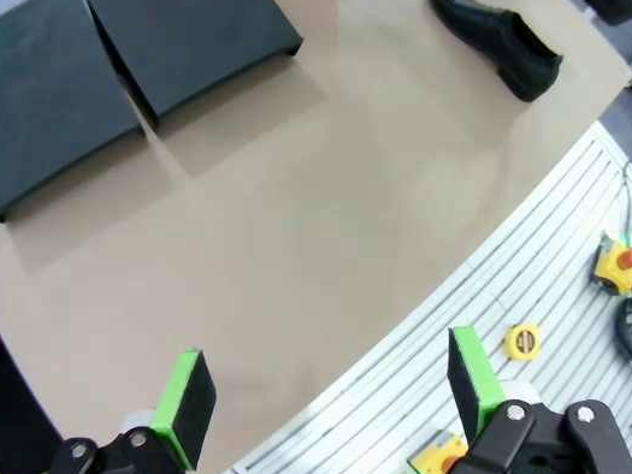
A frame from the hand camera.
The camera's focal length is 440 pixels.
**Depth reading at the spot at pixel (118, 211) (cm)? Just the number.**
49.3

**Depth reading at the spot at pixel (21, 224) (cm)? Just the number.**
46.6

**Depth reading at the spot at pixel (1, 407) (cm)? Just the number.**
77.2

